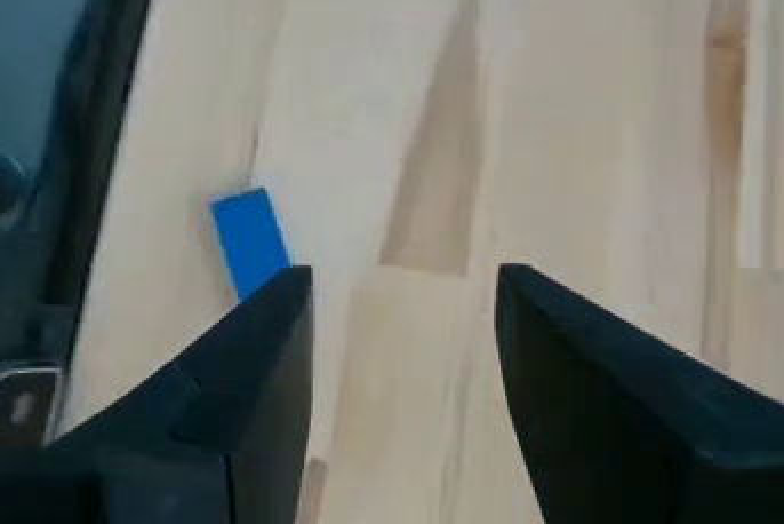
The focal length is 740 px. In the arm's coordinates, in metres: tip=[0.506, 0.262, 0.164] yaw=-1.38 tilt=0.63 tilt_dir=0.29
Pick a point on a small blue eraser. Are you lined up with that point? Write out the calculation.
Small blue eraser: at (250, 236)
Spot straight below the gripper: (405, 336)
Offset right in the picture ≈ -0.054 m
Offset up in the picture ≈ 0.035 m
Picture right, in the arm's axes = (cos(yaw), sin(yaw)) = (cos(-1.38), sin(-1.38)) = (0.190, -0.982)
Picture up, in the arm's axes = (-sin(yaw), cos(yaw)) = (0.982, 0.190)
Move = offset right · picture right + offset up · picture up = -0.054 · (0.190, -0.982) + 0.035 · (0.982, 0.190) = (0.024, 0.060) m
Goal = tip + move = (0.506, 0.262) + (0.024, 0.060) = (0.530, 0.322) m
Length of the move = √(0.024² + 0.060²) = 0.065 m
Lined up (within 0.02 m)? 0.065 ≥ 0.02, so no
